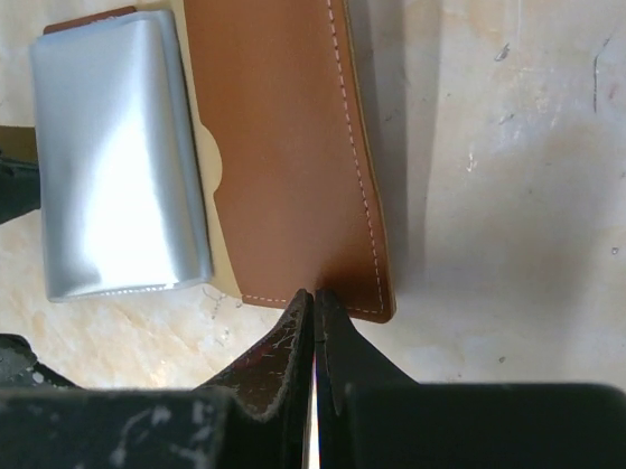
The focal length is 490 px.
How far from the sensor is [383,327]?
0.505 feet

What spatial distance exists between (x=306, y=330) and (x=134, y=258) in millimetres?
90

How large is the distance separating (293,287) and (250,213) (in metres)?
0.028

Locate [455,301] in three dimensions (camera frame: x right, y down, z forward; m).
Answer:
(0.041, 0.019, 0.138)

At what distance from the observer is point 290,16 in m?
0.129

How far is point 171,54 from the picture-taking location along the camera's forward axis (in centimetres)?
16.3

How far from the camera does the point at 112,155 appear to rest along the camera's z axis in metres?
0.170

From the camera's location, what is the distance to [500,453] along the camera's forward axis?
1.22 inches

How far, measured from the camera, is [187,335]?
21.3 centimetres

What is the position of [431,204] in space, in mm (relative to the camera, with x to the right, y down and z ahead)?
(33, -8, 134)

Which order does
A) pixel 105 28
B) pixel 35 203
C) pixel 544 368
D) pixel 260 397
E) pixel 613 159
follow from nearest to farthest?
pixel 260 397
pixel 613 159
pixel 544 368
pixel 105 28
pixel 35 203

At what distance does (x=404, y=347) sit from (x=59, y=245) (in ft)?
0.421

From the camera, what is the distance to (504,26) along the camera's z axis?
0.367 ft

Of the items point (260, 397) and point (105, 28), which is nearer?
point (260, 397)

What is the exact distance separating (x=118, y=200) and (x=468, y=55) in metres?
0.124

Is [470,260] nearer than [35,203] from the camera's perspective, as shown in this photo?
Yes

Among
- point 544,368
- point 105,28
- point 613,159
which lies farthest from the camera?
point 105,28

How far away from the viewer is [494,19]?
0.370 ft

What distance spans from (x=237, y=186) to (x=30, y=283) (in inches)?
7.59

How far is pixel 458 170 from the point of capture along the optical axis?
0.417ft

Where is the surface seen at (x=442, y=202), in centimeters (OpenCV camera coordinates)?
(3.6, -0.9, 13.2)

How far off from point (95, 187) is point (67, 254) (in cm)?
2.7

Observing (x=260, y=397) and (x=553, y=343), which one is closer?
(x=260, y=397)
